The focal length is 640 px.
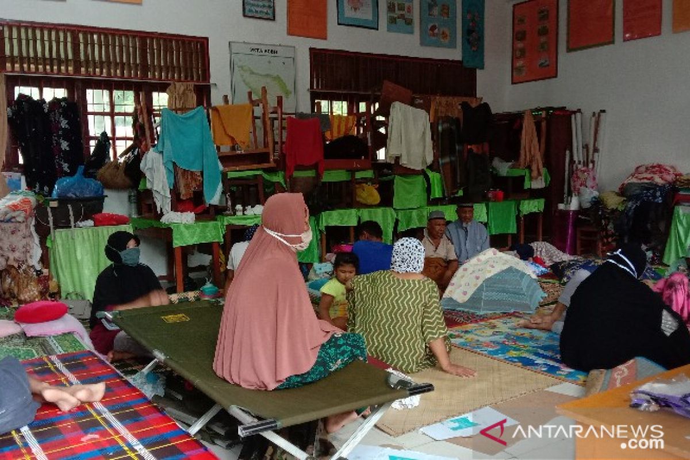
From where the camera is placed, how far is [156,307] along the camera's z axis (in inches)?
164

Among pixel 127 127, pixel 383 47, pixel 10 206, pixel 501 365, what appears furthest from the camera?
pixel 383 47

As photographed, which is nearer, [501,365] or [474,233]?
[501,365]

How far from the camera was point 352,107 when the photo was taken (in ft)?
30.4

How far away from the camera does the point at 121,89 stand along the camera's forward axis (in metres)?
7.57

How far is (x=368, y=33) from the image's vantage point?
9.23 metres

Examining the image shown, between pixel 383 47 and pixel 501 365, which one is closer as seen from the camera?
pixel 501 365

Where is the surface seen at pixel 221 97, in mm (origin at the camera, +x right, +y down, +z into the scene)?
(-1569, -1679, 8055)

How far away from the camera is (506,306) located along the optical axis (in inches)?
224

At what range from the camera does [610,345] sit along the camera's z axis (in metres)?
3.75

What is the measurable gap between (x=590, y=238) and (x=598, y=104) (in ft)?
6.57

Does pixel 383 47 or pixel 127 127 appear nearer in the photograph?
pixel 127 127

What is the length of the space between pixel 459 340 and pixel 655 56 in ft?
19.0

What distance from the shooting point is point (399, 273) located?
12.6ft

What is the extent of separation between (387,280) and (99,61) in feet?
16.7

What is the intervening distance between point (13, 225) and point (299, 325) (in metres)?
4.30

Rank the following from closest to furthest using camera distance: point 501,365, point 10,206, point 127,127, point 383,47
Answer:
point 501,365, point 10,206, point 127,127, point 383,47

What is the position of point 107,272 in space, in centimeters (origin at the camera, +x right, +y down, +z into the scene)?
(-167, 30, 447)

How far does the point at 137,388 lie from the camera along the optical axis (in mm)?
3016

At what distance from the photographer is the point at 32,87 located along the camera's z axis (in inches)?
278

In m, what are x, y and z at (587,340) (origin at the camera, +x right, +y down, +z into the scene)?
(1.47, 0.67, 3.87)

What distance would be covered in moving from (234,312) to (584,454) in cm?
157

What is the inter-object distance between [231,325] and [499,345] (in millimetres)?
2404
